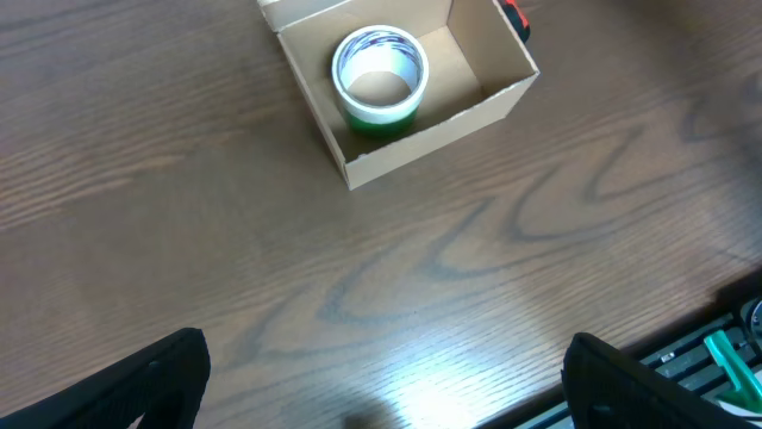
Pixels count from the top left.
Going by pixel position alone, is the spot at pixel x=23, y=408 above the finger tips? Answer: No
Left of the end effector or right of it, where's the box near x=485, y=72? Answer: Right
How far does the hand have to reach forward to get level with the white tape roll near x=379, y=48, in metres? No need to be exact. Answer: 0.35 metres
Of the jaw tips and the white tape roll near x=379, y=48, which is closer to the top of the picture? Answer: The white tape roll near x=379, y=48
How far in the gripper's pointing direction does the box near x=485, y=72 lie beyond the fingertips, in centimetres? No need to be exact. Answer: 37 centimetres
